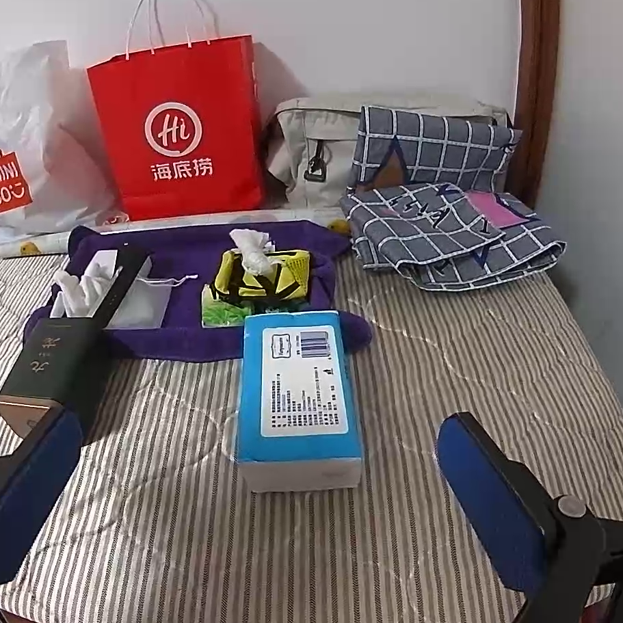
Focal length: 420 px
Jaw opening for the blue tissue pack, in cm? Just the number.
8.8
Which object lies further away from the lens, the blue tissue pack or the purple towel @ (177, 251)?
purple towel
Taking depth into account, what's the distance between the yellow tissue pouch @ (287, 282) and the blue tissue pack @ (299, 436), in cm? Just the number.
19.1
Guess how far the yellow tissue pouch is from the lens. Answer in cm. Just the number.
44.4
